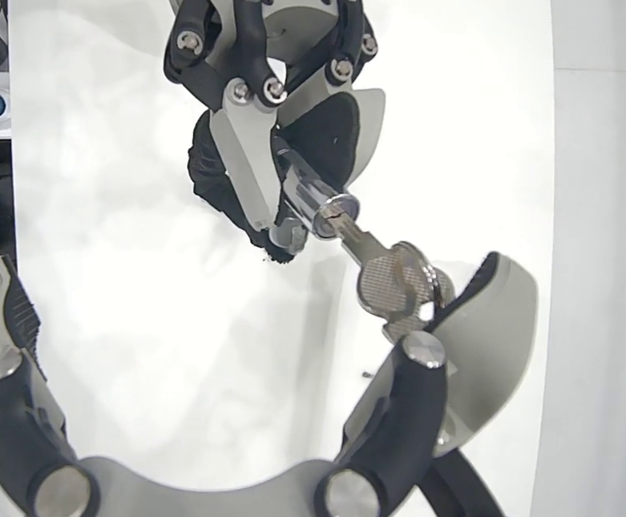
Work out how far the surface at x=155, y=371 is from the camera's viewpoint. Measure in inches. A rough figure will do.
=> roughly 16 in
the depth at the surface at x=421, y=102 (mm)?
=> roughly 429 mm
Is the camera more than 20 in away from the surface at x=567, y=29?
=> yes
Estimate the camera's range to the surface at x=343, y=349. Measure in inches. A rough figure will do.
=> roughly 18 in
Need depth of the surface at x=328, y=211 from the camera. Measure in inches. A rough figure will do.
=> roughly 5 in
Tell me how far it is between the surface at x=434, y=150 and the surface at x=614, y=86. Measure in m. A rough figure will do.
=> roughly 1.05 m
